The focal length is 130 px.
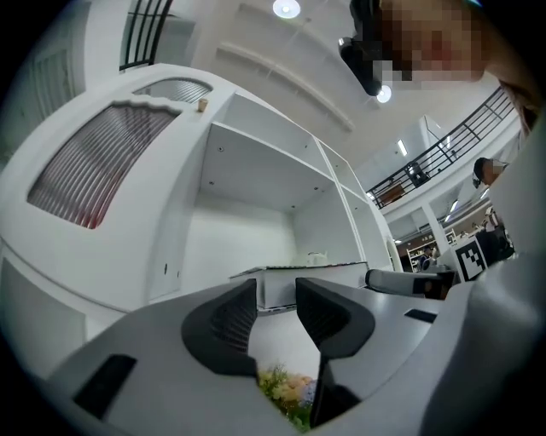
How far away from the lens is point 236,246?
0.379 metres

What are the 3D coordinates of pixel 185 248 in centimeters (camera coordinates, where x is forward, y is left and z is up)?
(29.9, 23.4, -8.4)

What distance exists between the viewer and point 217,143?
9.84 inches

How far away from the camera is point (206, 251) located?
0.327 m

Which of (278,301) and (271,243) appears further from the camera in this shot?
(271,243)

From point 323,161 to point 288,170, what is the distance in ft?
0.677

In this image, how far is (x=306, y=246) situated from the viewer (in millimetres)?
449

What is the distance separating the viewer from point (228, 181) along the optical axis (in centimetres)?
36.1

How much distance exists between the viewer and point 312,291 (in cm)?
7.6

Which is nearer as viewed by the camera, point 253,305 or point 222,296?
point 222,296

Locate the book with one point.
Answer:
(316, 275)

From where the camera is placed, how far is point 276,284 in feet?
0.349

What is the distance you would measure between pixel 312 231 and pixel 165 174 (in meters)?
0.427

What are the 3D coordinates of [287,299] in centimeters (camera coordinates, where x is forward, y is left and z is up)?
(10.4, -1.2, -7.5)

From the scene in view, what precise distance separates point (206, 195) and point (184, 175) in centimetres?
25.6

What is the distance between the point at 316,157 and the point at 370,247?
1.490 feet

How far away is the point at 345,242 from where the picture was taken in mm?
325

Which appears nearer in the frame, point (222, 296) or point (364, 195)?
point (222, 296)
